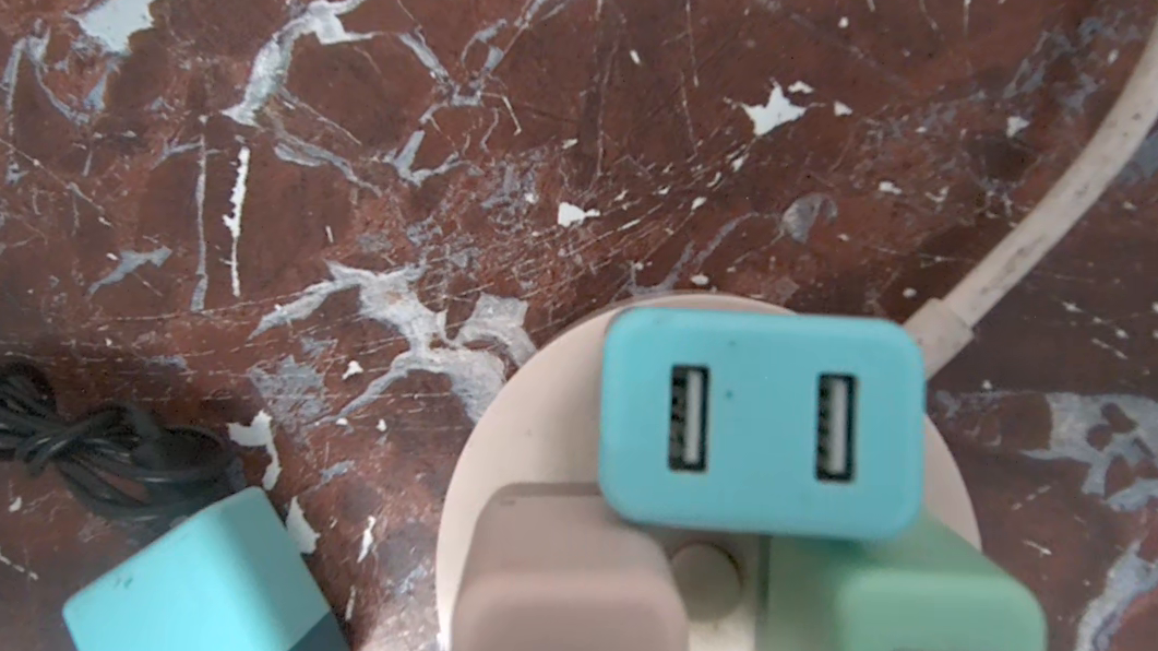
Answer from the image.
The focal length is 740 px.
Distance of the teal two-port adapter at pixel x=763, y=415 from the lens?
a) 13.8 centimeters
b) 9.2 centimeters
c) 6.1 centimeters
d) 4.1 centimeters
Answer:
b
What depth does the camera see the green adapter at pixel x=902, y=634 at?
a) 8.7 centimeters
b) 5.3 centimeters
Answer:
a
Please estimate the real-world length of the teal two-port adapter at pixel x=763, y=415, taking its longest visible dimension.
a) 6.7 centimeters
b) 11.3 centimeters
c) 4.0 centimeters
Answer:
c
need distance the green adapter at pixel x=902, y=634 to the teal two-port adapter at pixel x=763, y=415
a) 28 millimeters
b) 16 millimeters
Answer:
a
